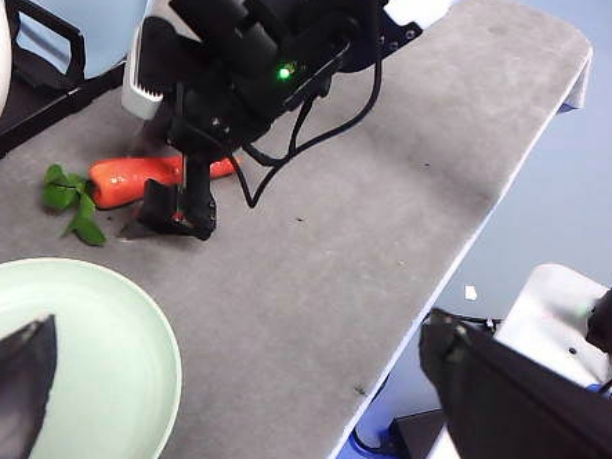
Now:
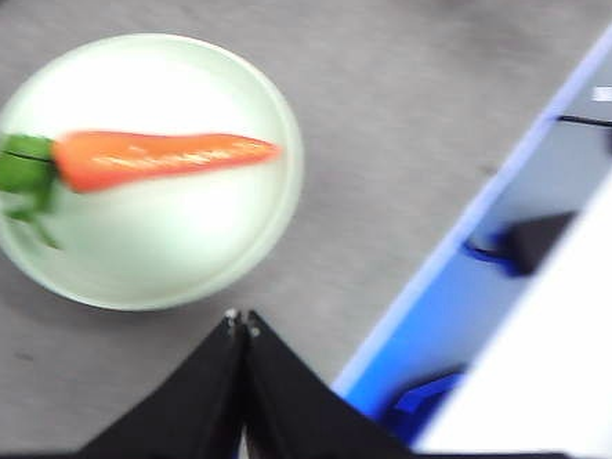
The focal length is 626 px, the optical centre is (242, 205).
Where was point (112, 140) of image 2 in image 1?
hidden
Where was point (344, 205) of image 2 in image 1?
[229, 427]
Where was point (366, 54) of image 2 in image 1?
[248, 280]
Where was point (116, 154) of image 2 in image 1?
hidden
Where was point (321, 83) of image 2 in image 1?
[208, 307]
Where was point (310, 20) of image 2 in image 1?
[199, 248]
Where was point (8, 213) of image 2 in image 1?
out of view
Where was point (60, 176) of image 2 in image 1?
out of view
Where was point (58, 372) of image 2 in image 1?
out of view
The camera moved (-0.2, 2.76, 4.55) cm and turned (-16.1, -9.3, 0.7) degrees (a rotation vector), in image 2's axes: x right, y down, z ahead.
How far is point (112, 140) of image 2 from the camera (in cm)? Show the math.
In image 1: hidden, so can't triangulate
Estimated depth ≈ 40.4 cm
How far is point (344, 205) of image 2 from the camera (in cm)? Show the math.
In image 1: (229, 427)
Lens distortion: small
With the camera's turn undone = (229, 427) rotated by (16.1, 9.3, -0.7) degrees = (331, 243)
Parallax in y = 243 − 205 = 38 px
Pixels from centre = 243 − 205 = 38 px
Depth = (focal length × move down − pixels from centre × move ahead) / parallax = (626 × 2.76 − 38 × 4.55) / 38 = (1727.76 − 172.9) / 38 = 1554.86 / 38 = 40.9 cm
